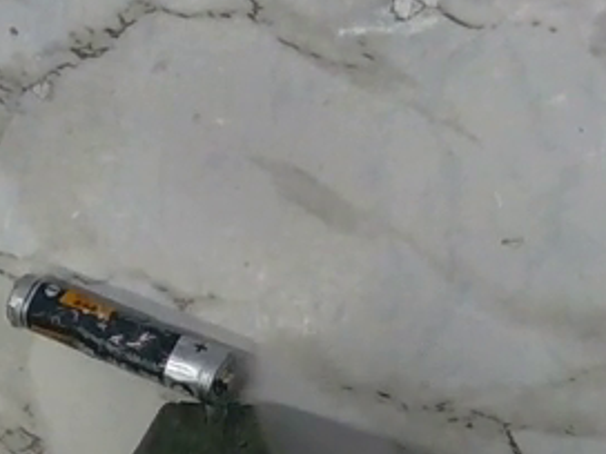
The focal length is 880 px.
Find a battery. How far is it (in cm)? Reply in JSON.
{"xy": [119, 334], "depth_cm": 15.3}
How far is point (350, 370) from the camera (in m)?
0.14
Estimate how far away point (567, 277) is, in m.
0.13
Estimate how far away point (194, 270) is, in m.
0.15
